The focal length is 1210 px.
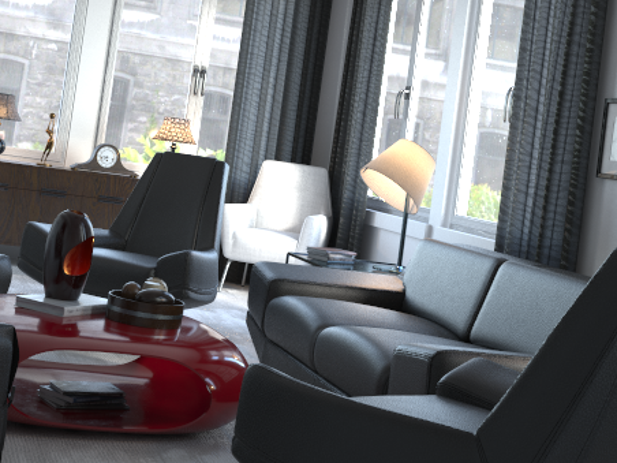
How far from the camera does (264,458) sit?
251 cm

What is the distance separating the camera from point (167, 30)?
774 cm

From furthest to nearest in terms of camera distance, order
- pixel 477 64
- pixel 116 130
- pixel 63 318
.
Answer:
pixel 116 130
pixel 477 64
pixel 63 318

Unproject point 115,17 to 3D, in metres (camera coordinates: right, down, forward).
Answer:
(-1.24, -1.37, 7.61)

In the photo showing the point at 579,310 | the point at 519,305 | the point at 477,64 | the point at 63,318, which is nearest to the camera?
the point at 579,310

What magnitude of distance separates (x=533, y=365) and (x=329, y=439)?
1.39ft

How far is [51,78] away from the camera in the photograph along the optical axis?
7.55 meters

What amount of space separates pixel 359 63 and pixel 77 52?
180cm

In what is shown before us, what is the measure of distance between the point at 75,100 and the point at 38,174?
714 mm

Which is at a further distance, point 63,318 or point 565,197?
point 565,197

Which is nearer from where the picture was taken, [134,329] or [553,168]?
[134,329]

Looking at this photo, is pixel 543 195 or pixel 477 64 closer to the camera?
pixel 543 195

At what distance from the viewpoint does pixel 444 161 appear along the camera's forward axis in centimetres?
650

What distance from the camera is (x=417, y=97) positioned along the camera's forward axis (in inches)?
279

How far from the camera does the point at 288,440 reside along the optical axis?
2.47m

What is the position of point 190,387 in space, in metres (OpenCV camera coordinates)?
(-0.41, 0.53, 4.24)

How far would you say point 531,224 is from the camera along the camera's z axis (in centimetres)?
524

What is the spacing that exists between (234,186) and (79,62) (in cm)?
127

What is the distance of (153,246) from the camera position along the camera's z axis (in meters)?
5.52

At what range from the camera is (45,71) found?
754 cm

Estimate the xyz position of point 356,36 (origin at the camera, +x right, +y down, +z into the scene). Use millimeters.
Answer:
(313, -1252, 7713)

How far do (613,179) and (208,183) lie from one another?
5.87 feet

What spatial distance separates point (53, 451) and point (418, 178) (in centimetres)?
256
